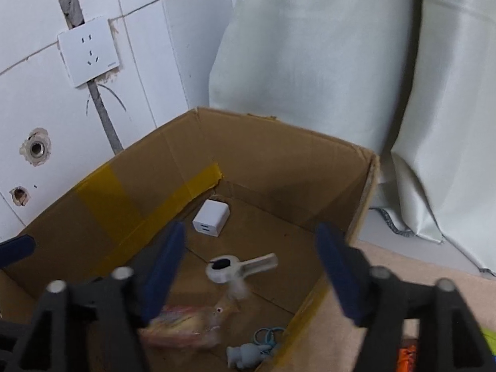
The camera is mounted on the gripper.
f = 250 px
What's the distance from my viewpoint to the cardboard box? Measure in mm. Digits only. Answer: 294
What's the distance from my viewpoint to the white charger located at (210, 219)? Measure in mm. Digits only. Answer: 332
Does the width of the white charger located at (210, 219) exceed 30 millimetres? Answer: yes
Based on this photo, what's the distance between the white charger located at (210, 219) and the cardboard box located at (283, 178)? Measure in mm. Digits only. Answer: 120
